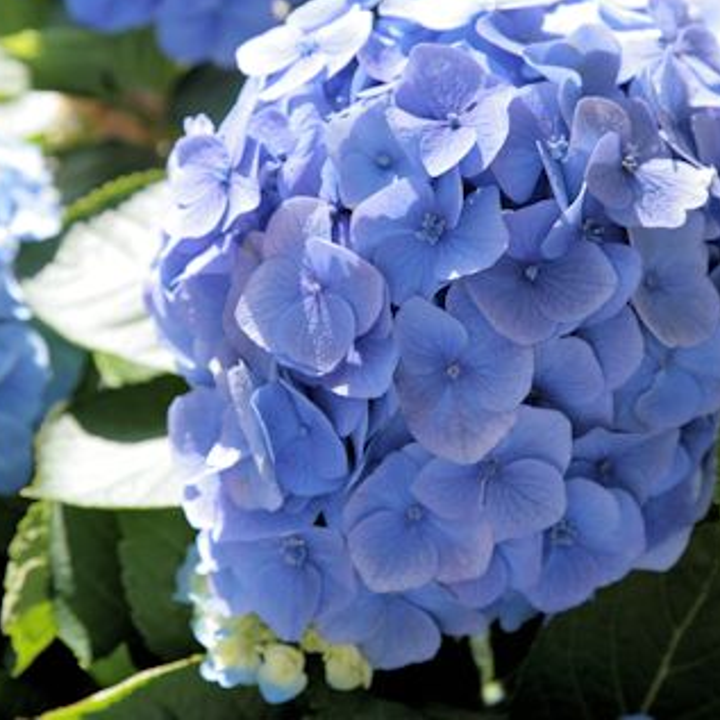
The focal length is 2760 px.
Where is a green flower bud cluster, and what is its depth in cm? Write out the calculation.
Position in the image: (266, 652)
Edge pixels: (194, 628), (366, 687)
Apparent size = √((366 − 194)² + (687 − 628)²) = 182 px
True size ≈ 4.5 cm
Distance = focal length × true size ÷ apparent size = 2760 × 4.5 ÷ 182 = 68.2 cm
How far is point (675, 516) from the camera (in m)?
0.665
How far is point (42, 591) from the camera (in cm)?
75.2
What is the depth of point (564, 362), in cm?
62.3
